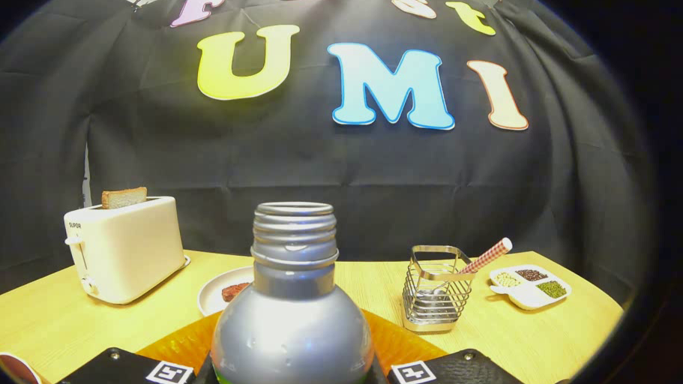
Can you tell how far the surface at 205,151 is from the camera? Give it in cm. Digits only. 56.9
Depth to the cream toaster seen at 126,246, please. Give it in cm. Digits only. 24.3
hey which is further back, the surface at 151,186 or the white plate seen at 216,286 surface at 151,186
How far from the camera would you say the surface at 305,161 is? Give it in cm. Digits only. 57.8
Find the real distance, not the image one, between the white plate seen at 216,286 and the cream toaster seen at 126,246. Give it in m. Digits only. 0.154
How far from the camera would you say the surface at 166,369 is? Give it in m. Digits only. 0.045
